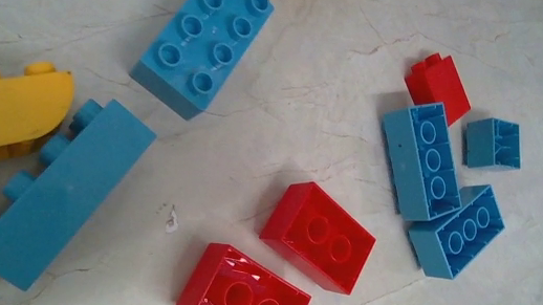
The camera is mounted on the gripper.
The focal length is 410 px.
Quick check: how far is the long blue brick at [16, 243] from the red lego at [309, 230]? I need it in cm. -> roughly 11.6 cm
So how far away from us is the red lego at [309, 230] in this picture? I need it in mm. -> The red lego at [309, 230] sits about 189 mm away.
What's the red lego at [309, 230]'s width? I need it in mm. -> Something like 34 mm.
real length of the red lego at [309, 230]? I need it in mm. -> About 51 mm, I think.
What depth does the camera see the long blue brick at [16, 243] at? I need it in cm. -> Maybe 11.9 cm.
